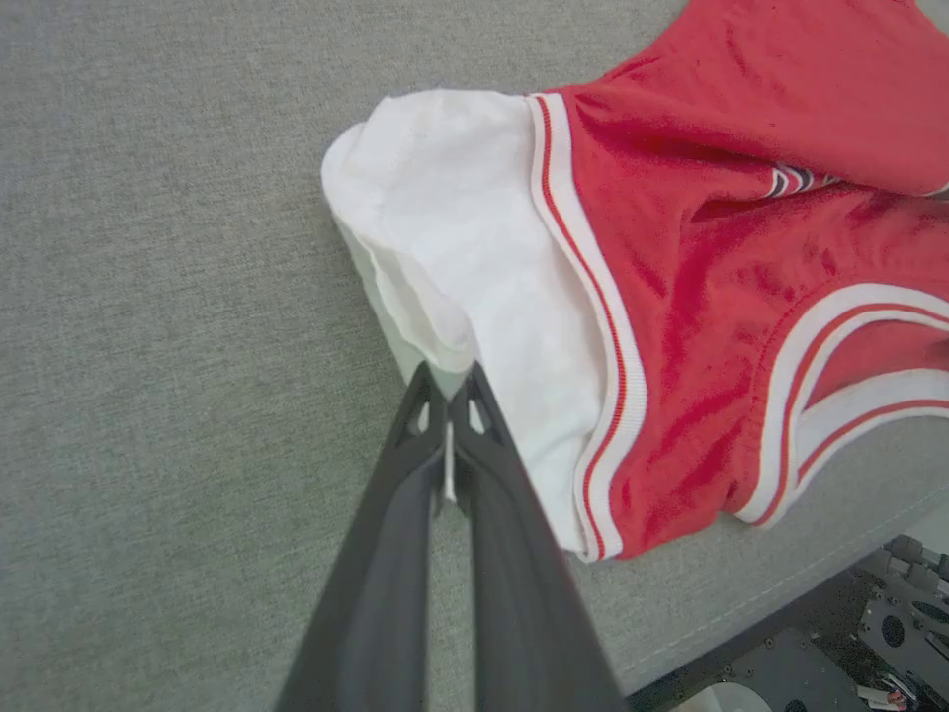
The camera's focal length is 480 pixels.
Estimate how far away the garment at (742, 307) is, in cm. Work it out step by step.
Physical span ≈ 20.1 cm
Endpoints: (656, 40), (802, 491)
Span in the image = √((802 − 656)² + (491 − 40)²) = 474 px
Depth = focal length × physical span ÷ span in the image = 480 × 20.1 ÷ 474 = 20.4 cm
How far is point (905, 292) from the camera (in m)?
0.202
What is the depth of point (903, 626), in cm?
41.3
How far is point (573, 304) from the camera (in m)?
0.164
